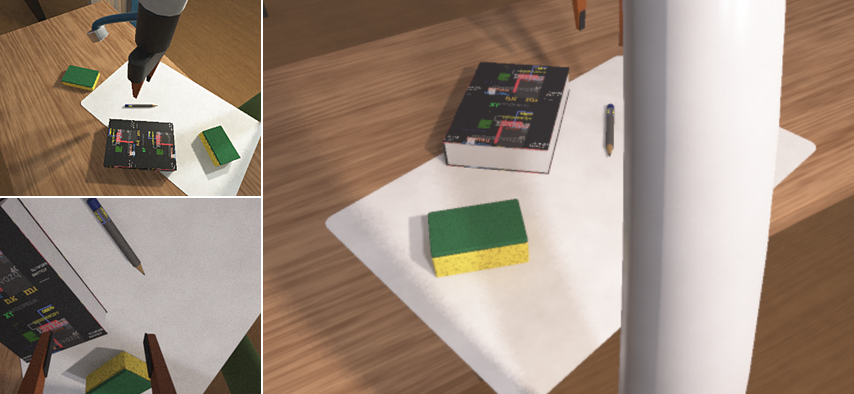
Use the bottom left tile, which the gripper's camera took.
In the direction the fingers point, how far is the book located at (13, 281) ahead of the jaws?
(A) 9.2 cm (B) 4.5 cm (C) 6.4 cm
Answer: A
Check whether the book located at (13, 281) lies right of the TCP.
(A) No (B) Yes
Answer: A
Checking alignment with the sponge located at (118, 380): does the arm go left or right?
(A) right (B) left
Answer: A
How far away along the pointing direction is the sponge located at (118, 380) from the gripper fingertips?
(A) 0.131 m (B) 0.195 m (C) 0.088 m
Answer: C
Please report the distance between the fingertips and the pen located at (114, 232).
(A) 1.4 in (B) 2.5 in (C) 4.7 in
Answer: C
